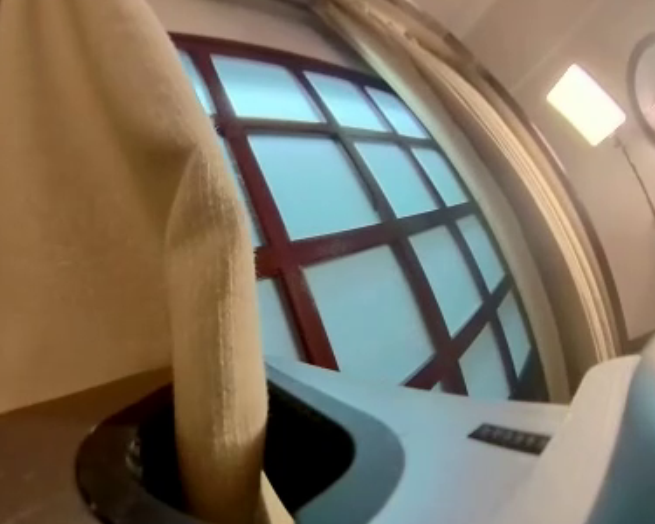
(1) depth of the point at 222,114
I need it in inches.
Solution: 15.6
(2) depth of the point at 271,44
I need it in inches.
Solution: 23.2
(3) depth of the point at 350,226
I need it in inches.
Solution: 19.1
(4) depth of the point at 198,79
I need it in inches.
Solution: 15.5
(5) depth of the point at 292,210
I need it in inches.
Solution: 16.4
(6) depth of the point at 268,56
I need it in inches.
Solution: 22.1
